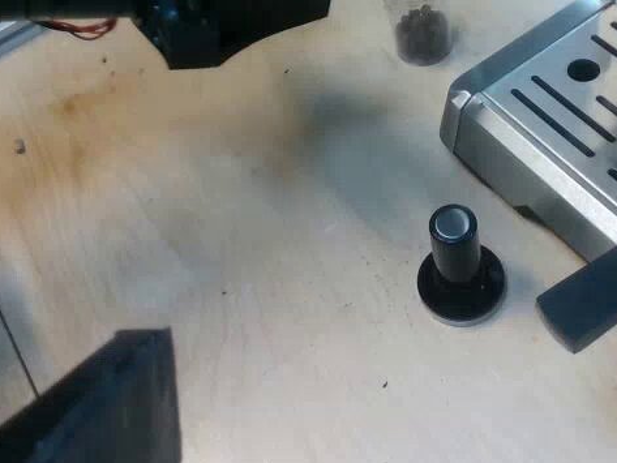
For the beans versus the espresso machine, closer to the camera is the espresso machine.
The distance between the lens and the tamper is 17 in.
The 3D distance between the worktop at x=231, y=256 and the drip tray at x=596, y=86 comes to 10 in.
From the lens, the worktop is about 20 in away.
